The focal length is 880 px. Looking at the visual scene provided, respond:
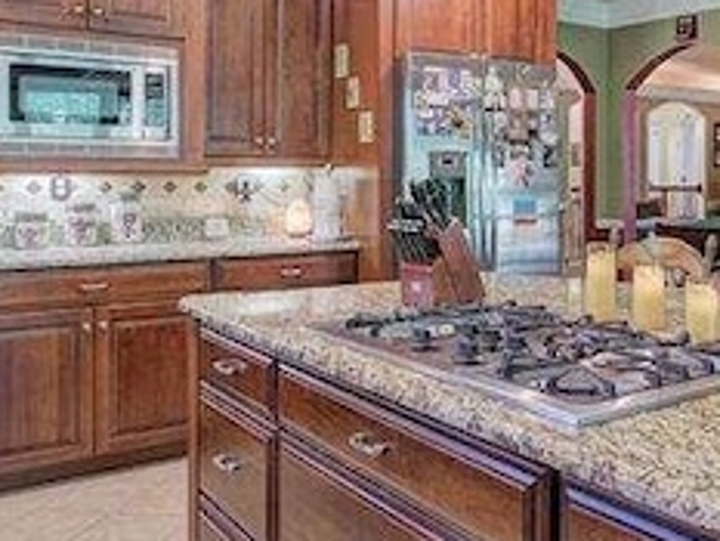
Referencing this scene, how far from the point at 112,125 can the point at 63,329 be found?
86cm

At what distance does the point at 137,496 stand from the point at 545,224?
2.23m

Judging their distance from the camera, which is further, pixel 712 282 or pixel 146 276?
pixel 146 276

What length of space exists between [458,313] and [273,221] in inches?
115

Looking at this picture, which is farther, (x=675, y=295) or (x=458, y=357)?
(x=675, y=295)

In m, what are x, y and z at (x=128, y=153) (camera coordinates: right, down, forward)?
(-0.95, -0.52, 4.06)

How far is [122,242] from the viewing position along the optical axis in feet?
14.7

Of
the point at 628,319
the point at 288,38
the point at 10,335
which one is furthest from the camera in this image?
the point at 288,38

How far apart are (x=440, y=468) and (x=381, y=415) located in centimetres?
20

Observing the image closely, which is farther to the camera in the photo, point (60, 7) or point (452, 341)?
point (60, 7)

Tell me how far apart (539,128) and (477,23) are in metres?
0.63

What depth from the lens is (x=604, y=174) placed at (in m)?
5.98

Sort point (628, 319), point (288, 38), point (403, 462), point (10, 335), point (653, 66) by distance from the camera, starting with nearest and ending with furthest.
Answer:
point (403, 462)
point (628, 319)
point (10, 335)
point (288, 38)
point (653, 66)

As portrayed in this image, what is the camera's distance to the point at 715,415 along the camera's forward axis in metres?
1.25

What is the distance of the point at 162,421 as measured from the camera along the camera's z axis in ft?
13.5

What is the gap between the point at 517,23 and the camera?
4.55 m

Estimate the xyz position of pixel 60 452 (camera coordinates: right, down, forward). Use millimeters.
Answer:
(-1126, 697, 3924)

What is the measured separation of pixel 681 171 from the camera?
1180 centimetres

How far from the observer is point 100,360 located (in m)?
3.94

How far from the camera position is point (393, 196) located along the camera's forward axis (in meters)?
4.26

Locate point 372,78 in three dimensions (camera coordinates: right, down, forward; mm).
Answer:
(82, -944, 4313)

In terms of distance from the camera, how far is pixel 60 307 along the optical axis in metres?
3.84

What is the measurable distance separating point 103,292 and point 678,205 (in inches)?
275
